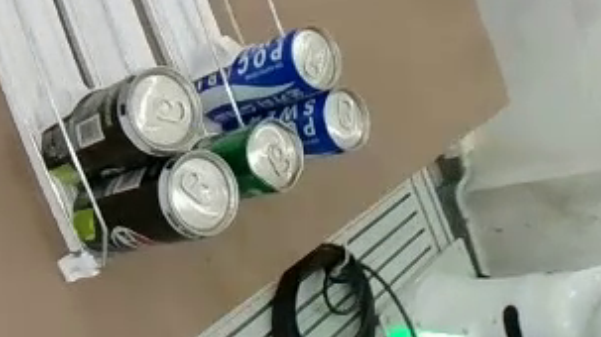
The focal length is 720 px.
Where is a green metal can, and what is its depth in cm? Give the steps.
Position in the image: (262, 151)
Endpoints: (246, 128), (277, 190)
Size in the image = √((277 − 246)² + (190 − 128)²) = 69 px
Real size ≈ 4.7 cm
Depth = focal length × real size ÷ size in the image = 720 × 4.7 ÷ 69 = 49.0 cm
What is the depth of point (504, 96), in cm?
103.5
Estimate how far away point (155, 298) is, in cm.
55.6
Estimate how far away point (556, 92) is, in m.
2.037
